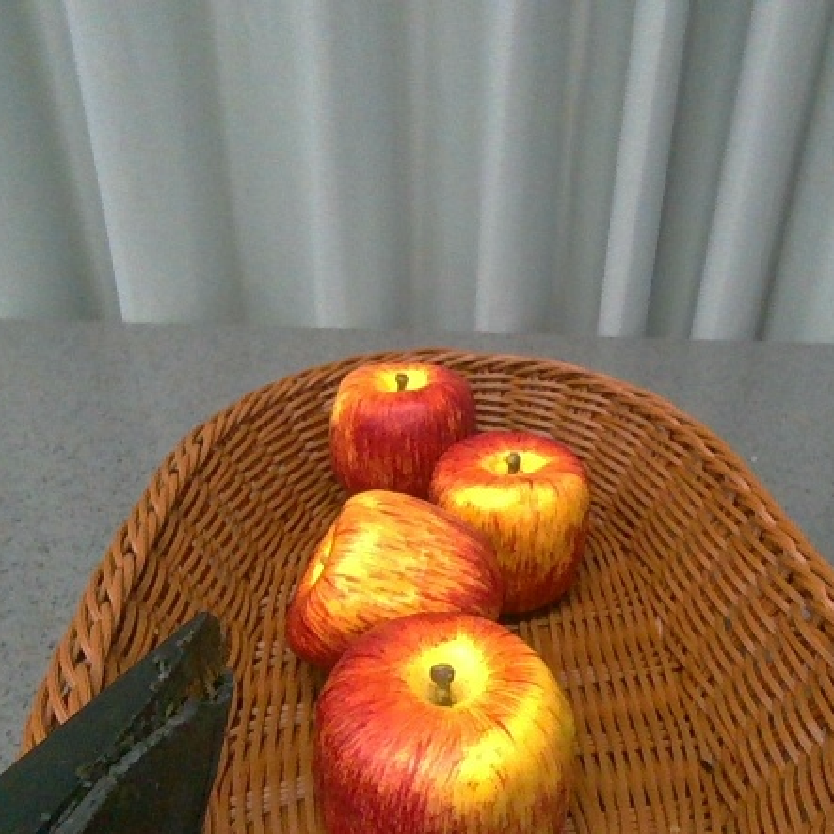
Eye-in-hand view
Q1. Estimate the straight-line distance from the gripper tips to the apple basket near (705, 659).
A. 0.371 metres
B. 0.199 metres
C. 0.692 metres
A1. B

